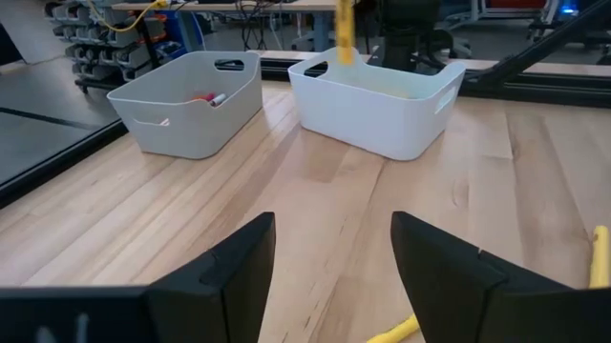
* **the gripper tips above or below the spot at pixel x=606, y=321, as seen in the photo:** above
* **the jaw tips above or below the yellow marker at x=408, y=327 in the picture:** above
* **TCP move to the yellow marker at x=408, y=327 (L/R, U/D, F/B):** 5.8 centimetres to the right / 11.3 centimetres down / 6.4 centimetres forward
